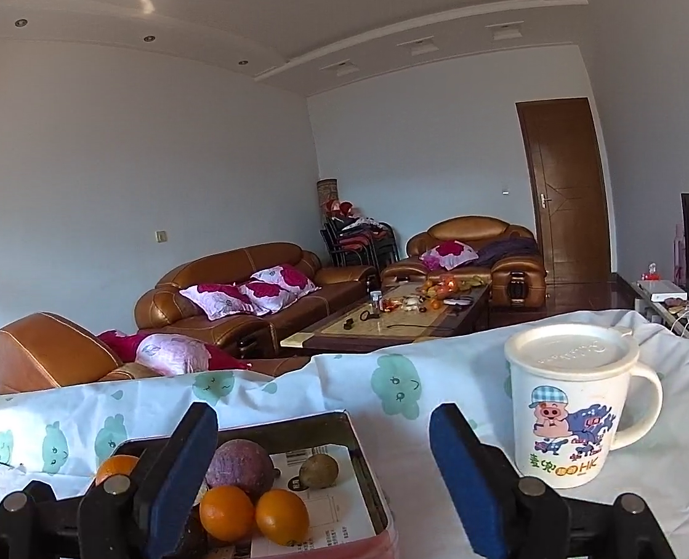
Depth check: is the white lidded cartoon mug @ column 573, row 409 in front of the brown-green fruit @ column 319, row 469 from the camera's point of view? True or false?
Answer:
true
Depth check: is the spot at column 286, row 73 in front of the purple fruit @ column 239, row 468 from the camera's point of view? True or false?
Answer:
false
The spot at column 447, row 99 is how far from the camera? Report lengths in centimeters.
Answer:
401.2 cm
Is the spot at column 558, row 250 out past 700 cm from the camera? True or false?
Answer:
false
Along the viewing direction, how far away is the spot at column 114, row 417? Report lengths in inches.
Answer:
12.2 in
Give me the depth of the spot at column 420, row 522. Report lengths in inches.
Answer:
8.0 in
